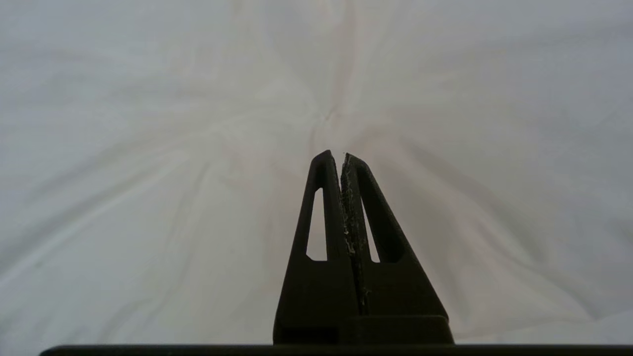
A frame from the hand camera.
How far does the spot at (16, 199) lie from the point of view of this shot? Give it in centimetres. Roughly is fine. 16 centimetres
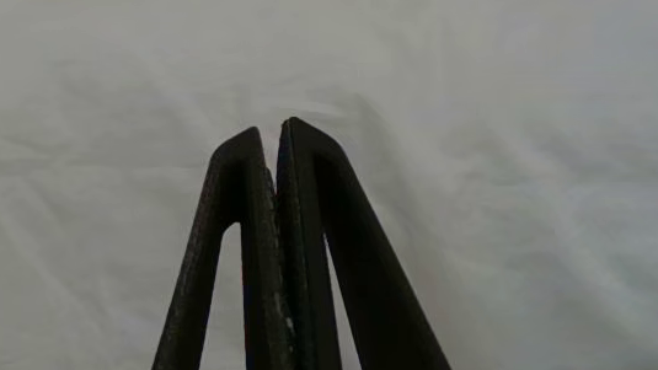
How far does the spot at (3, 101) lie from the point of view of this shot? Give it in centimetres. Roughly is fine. 44 centimetres
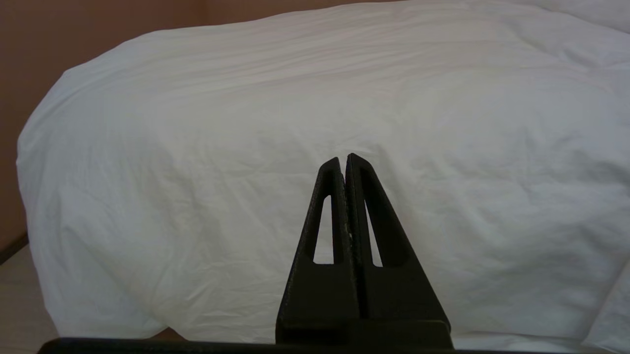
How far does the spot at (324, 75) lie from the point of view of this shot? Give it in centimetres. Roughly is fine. 59 centimetres
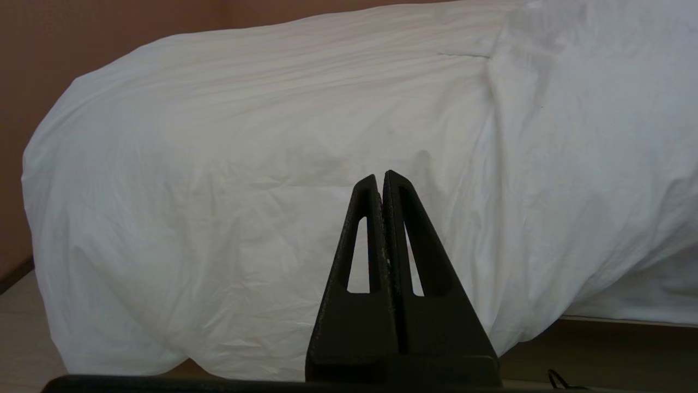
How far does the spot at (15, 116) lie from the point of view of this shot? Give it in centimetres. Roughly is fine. 122 centimetres
